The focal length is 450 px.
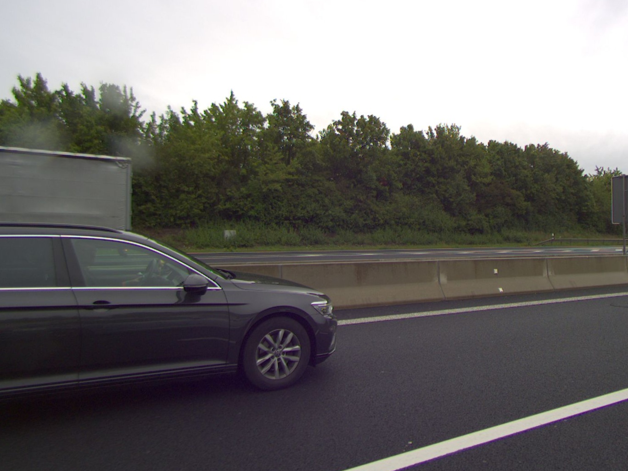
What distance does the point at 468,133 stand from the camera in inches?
1990

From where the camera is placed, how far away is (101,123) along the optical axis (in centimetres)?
3351

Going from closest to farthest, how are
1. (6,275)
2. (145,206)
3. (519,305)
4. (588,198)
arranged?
(6,275) < (519,305) < (145,206) < (588,198)

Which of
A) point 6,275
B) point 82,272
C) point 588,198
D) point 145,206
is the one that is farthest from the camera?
point 588,198

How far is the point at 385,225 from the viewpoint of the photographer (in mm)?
41429

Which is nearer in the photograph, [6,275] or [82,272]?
[82,272]

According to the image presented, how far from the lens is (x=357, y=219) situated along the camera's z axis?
38829 mm

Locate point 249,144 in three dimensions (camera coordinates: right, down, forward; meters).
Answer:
(-5.94, -8.11, 42.51)

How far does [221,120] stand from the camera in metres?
36.6

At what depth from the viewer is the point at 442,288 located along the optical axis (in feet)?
30.4

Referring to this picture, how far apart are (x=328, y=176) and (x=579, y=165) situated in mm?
38877

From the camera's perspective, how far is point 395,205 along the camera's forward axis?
1690 inches

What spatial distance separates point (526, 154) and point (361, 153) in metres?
30.4

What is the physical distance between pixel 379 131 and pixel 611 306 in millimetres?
37385

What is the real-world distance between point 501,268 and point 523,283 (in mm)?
666

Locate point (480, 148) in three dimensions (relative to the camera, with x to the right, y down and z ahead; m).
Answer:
(20.13, -10.06, 52.72)

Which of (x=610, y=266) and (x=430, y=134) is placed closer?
(x=610, y=266)

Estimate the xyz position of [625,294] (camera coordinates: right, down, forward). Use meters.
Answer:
(6.84, 1.26, 9.36)

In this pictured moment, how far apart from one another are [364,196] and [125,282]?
37.7 meters

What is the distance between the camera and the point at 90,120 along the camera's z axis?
106 ft

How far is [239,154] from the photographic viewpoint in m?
42.8

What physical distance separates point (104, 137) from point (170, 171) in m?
17.2

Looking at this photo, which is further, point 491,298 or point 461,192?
point 461,192
